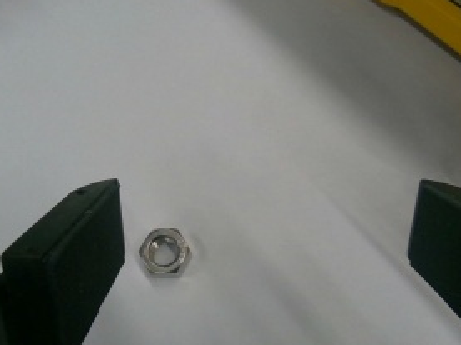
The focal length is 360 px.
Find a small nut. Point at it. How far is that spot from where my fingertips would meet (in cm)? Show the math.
Where the fingertips would meet: pixel (260, 203), depth ≈ 11.2 cm
Small nut: pixel (169, 237), depth ≈ 16.9 cm
Forward = object depth - fingertip depth = 16.9 - 11.2 = 5.7 cm
Right of the fingertips ≈ -3.8 cm
Down from the fingertips ≈ 1.9 cm
Distance = sqrt(forward^2 + right^2 + down^2) = sqrt(5.7^2 + (-3.8)^2 + 1.9^2) = 7.1 cm
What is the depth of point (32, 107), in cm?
21.1
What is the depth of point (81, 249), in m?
0.074
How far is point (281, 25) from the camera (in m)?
0.237
